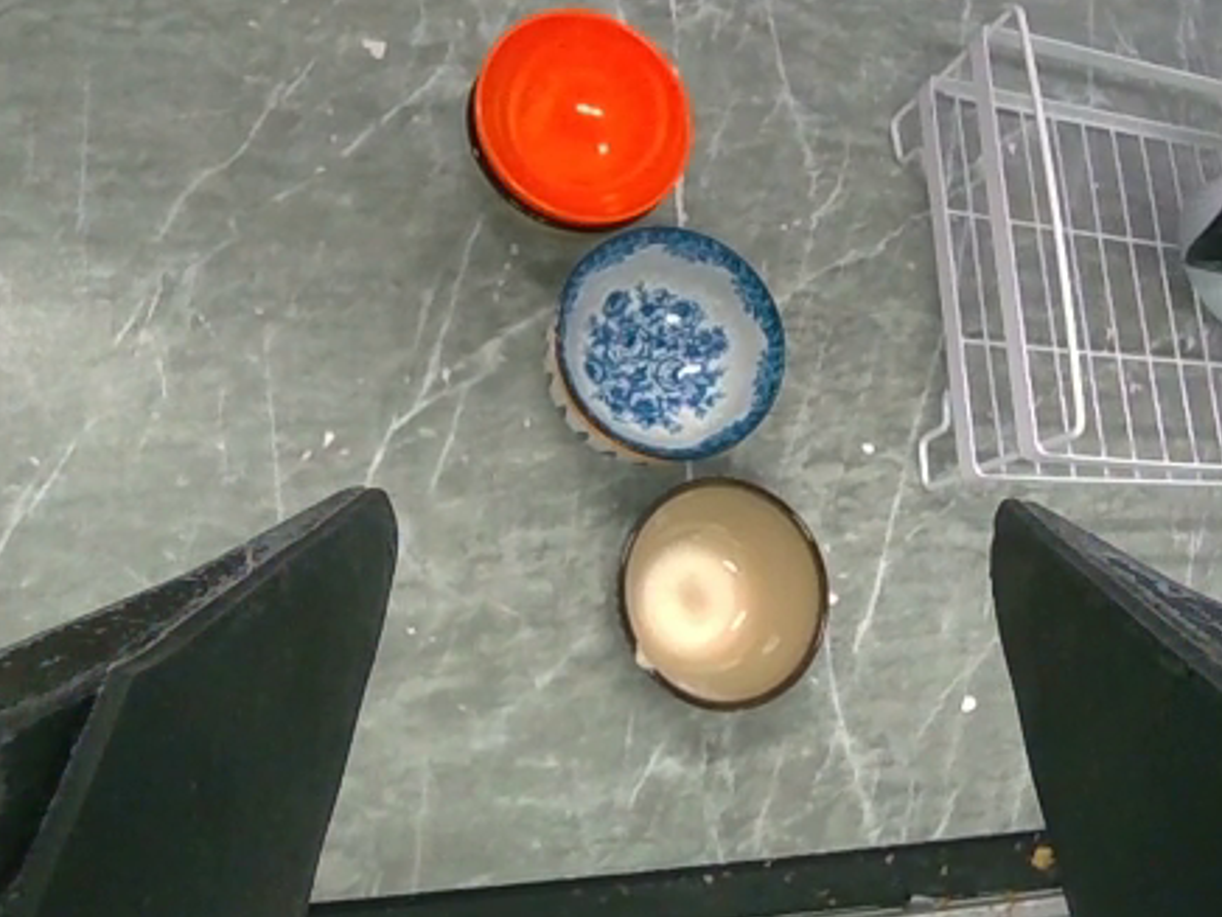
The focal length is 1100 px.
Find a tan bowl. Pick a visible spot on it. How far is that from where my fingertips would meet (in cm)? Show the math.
Where the fingertips would meet: pixel (706, 519), depth: about 14.9 cm
Tan bowl: pixel (721, 567), depth: about 58.5 cm
Forward = object depth - fingertip depth = 58.5 - 14.9 = 43.6 cm
Right of the fingertips: about 1.2 cm
Down from the fingertips: about 8.1 cm
Distance = sqrt(forward^2 + right^2 + down^2) = sqrt(43.6^2 + 1.2^2 + 8.1^2) = 44.4 cm
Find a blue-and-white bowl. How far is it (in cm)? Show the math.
Pixel: (665, 332)
Opposite edges: (553, 343), (783, 343)
Apparent size = 783 - 553 = 230 px
True size: about 11.8 cm
Distance = focal length * true size / apparent size = 1100 * 11.8 / 230 = 56.4 cm
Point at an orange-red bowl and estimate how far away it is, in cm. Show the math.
Pixel: (578, 105)
Opposite edges: (481, 70), (681, 170)
Apparent size = sqrt((681 - 481)^2 + (170 - 70)^2) = 224 px
True size: about 11.2 cm
Distance = focal length * true size / apparent size = 1100 * 11.2 / 224 = 55.0 cm
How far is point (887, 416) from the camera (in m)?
0.67
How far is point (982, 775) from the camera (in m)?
0.63
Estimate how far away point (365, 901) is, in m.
0.49
